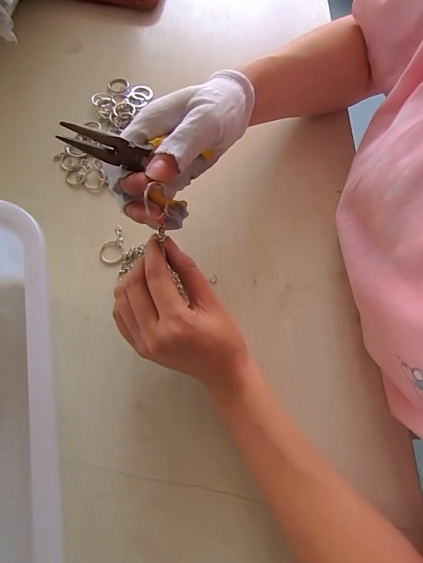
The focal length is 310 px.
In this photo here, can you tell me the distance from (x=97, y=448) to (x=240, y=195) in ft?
0.900

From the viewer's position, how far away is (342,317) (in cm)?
30.7

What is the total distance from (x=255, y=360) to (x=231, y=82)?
0.227m

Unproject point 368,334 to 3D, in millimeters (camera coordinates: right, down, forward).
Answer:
(132, 45, 262)

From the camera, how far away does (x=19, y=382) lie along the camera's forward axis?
0.284m

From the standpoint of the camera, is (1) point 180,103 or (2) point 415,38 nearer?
(1) point 180,103

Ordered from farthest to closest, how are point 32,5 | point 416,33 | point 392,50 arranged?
point 32,5, point 392,50, point 416,33

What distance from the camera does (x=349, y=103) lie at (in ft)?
1.208

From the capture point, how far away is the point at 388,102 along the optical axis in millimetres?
277

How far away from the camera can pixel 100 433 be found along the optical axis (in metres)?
0.264

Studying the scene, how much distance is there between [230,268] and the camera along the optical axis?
31.5 centimetres

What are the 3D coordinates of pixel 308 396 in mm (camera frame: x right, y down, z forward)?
(84, 100, 271)

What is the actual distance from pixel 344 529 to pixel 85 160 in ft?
1.313

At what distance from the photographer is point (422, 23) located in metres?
0.246

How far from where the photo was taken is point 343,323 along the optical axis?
305 millimetres

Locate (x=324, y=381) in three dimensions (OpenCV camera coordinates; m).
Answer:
(0.102, 0.091, 0.283)

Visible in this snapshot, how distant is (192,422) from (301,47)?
358 millimetres

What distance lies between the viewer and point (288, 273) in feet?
1.046

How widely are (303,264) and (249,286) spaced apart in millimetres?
62

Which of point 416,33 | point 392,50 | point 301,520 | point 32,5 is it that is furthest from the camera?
point 32,5

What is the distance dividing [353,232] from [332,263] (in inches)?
1.96

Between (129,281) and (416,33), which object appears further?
(416,33)

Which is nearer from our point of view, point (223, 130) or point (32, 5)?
point (223, 130)
